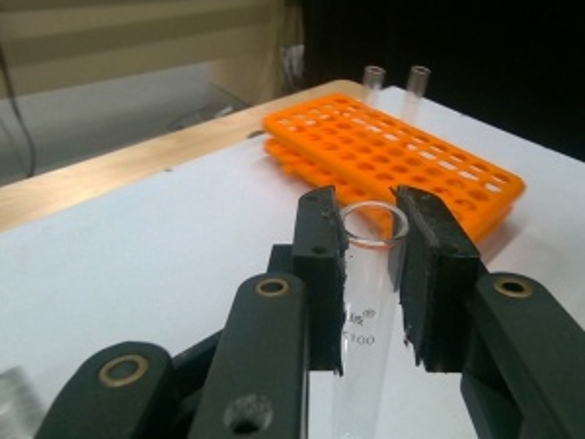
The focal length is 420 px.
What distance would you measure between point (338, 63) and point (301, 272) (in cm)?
150.3

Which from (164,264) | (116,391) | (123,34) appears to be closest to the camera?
(116,391)

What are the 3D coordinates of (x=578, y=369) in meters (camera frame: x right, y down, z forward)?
(0.037, 0.020, 0.052)

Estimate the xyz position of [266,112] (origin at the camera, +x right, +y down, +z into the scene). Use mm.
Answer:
(-36, -153, 609)

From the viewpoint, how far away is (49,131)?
1807mm

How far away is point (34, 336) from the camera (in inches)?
11.27

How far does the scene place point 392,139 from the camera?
0.430 metres

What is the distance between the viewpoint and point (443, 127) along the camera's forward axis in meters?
0.553

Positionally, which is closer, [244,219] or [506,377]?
[506,377]

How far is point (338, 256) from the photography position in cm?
8.3

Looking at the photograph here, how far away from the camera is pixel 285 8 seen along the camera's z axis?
5.678 feet

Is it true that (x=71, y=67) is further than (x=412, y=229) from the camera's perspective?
Yes

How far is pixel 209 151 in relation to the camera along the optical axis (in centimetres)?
51.7

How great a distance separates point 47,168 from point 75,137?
25.1 centimetres

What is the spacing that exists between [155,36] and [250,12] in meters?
0.404

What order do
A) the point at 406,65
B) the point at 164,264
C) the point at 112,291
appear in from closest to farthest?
1. the point at 112,291
2. the point at 164,264
3. the point at 406,65

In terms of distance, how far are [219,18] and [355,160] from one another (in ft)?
4.816

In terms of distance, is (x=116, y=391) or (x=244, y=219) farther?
(x=244, y=219)

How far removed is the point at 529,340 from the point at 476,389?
0.021 meters

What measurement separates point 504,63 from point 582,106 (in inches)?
8.96

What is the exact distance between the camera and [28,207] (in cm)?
41.9

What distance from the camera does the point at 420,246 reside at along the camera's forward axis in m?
0.084

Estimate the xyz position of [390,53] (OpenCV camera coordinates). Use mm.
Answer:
(323, -541, 1356)
